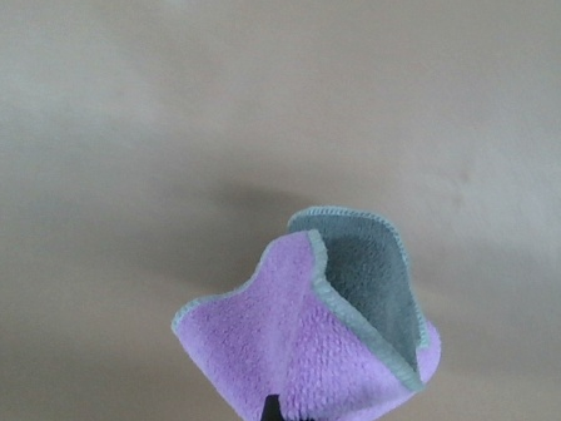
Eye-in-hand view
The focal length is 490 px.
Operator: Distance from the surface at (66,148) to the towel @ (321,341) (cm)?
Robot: 39.4
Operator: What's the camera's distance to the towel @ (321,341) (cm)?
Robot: 14.6
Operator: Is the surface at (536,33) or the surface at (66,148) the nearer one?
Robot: surface at (536,33)
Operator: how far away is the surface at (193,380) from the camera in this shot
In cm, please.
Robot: 46.1
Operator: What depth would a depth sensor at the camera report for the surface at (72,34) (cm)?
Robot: 45.8
